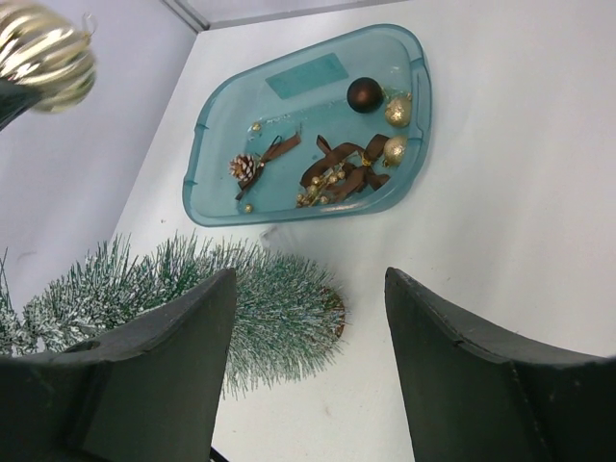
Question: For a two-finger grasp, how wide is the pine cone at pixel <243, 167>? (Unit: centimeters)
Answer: About 4.3 centimeters.

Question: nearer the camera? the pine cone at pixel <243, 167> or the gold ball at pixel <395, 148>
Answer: The gold ball.

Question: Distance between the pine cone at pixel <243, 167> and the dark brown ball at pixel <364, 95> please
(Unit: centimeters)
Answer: About 21.6 centimeters.

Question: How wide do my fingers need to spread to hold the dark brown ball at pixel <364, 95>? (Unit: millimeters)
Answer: About 46 millimeters.

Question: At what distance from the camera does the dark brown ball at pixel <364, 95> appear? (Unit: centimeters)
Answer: About 50.3 centimeters.

